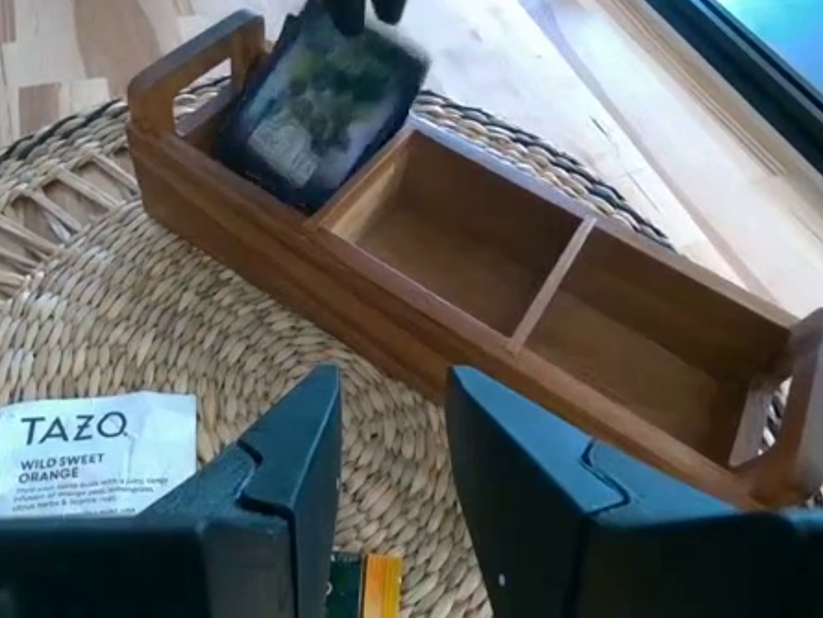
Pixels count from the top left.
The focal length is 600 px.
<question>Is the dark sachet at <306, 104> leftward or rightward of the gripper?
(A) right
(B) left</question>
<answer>B</answer>
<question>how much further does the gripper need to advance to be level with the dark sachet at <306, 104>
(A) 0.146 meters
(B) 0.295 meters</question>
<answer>A</answer>
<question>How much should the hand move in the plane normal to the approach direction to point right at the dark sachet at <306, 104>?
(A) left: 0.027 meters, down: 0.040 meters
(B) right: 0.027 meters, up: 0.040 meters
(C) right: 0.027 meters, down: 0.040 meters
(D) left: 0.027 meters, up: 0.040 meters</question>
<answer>D</answer>
